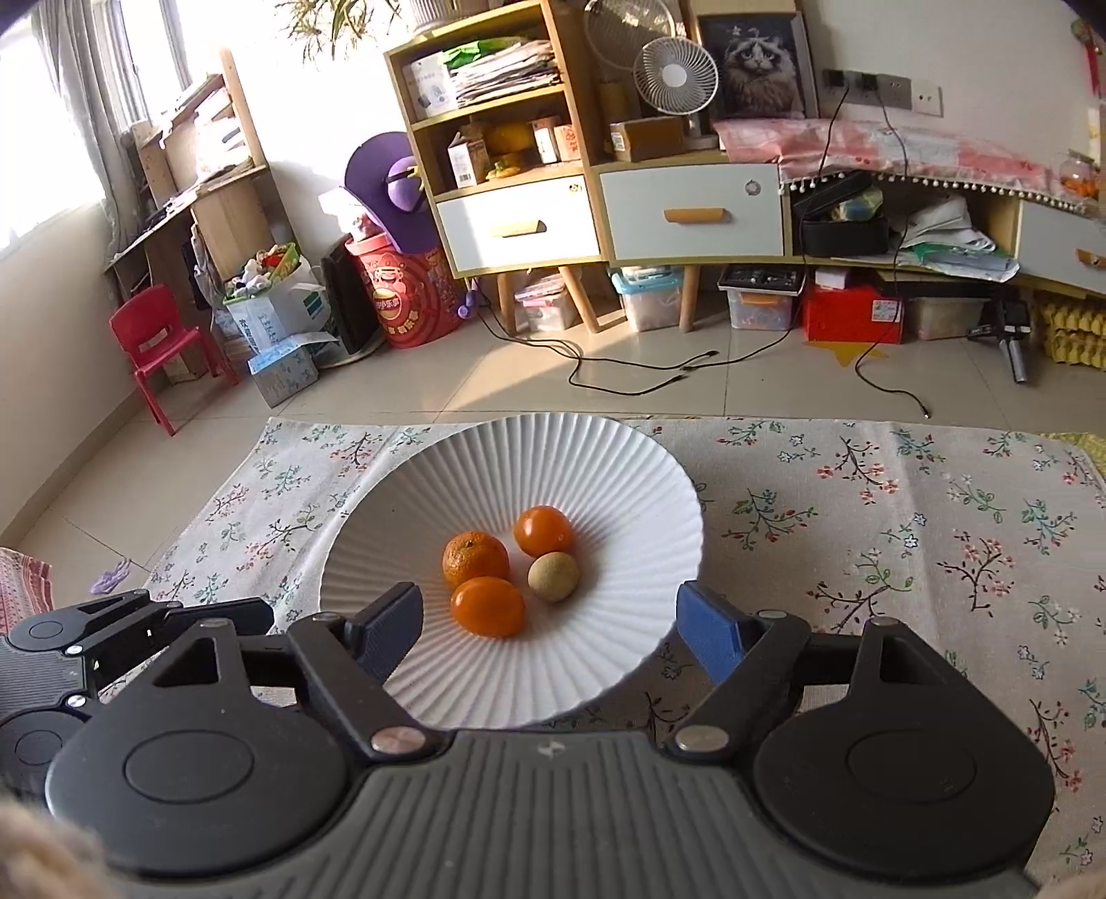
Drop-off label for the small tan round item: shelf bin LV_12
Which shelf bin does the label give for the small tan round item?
Shelf bin LV_12

What is the depth value of the mandarin near x=474, y=559, in cm?
About 26.4 cm

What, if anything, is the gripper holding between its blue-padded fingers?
The gripper isn't holding anything.

Jaw opening for the small tan fruit near x=553, y=577, in cm?
About 2.7 cm

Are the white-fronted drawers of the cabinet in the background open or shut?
The white-fronted drawers are shut.

In the real world, how wide is the white ribbed plate near x=622, y=476, in cm?
About 17.1 cm

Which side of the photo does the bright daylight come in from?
The left, through a window

